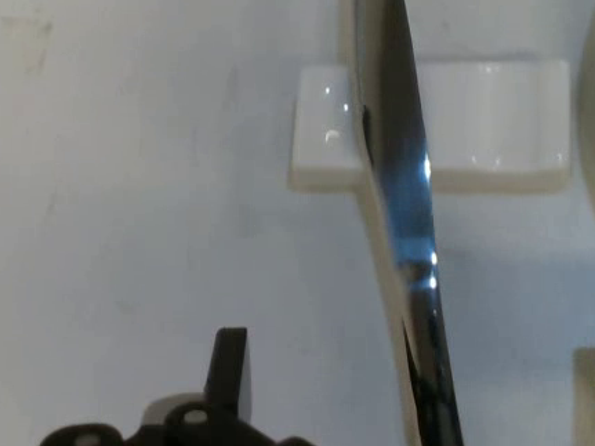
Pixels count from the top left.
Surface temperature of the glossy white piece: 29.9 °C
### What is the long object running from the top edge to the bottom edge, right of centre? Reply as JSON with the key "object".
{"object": "knife"}

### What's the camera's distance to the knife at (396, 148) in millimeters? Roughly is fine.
The knife at (396, 148) sits about 237 mm away.

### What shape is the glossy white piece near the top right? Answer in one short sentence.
It is roughly rectangular.

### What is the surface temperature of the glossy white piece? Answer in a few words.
29.9 °C

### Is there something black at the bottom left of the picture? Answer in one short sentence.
Yes, there is something black at the bottom left.

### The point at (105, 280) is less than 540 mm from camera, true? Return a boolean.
True

